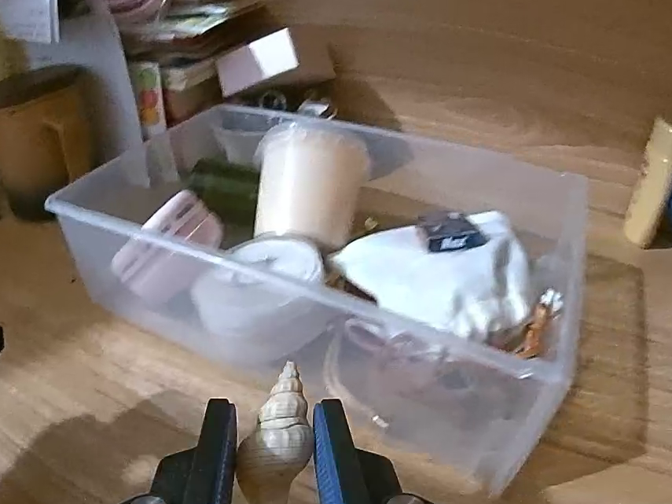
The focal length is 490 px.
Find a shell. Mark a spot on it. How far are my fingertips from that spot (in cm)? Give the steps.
Where the fingertips would meet: at (273, 430), depth ≈ 12.9 cm
Shell: at (277, 443), depth ≈ 11.9 cm
Forward = object depth − fingertip depth = 11.9 − 12.9 = -1.0 cm
Right of the fingertips ≈ 0.1 cm
Down from the fingertips ≈ 0.0 cm
Total distance = √(forward² + right² + down²) = √((-1.0)² + 0.1² + 0.0²) = 1.0 cm
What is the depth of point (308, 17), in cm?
37.3
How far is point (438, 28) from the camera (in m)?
0.329
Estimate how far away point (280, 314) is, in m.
0.188
